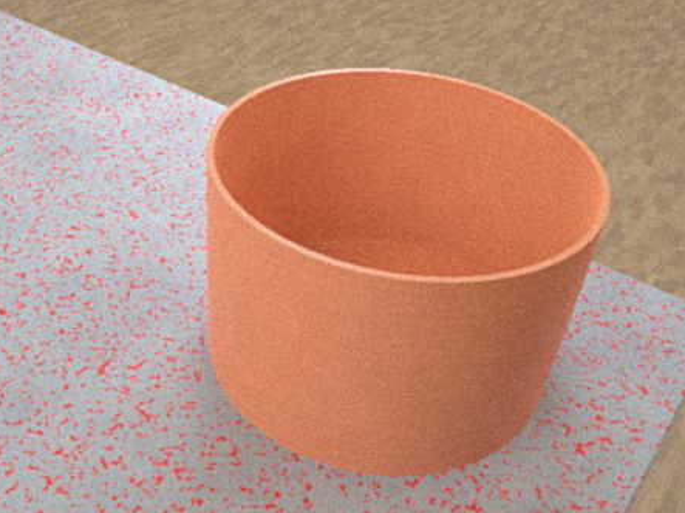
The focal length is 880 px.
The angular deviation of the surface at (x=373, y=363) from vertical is 1 deg.
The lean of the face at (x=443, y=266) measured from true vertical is 90 deg.
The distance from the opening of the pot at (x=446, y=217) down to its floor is 6 inches.
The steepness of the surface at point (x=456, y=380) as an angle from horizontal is 89 deg.
